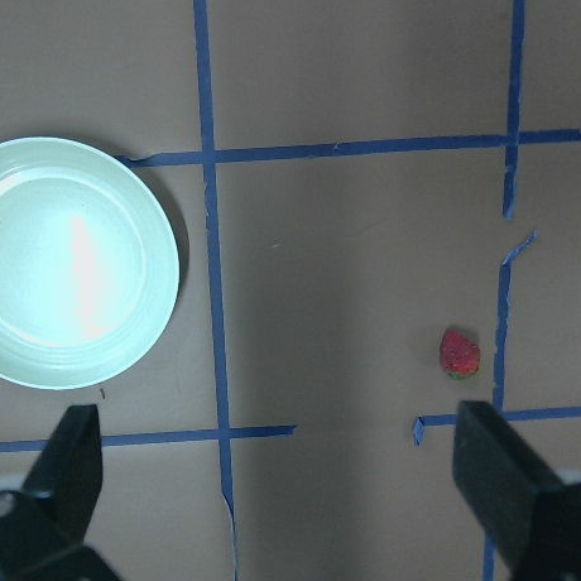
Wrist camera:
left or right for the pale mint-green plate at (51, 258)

Left.

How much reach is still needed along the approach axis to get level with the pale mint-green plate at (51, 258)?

Roughly 31.3 cm.

